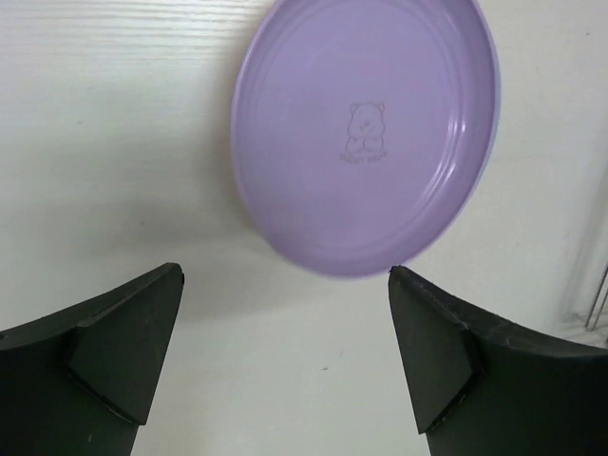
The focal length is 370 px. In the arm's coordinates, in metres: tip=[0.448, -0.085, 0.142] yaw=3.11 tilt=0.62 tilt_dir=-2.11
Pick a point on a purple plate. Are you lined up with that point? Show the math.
Purple plate: at (366, 100)
Spot straight below the gripper: (231, 196)
Offset right in the image ≈ 0.090 m
Offset up in the image ≈ 0.064 m
Image right, in the arm's axes = (cos(yaw), sin(yaw)) = (cos(3.11), sin(3.11)) = (-1.000, 0.032)
Image up, in the arm's axes = (-sin(yaw), cos(yaw)) = (-0.032, -1.000)
Move = offset right × image right + offset up × image up = 0.090 × (-1.000, 0.032) + 0.064 × (-0.032, -1.000) = (-0.092, -0.061) m
Goal = tip + move = (0.448, -0.085) + (-0.092, -0.061) = (0.356, -0.146) m
Length of the move = √((-0.092)² + (-0.061)²) = 0.110 m
Lined up (within 0.02 m)? 0.110 ≥ 0.02, so no
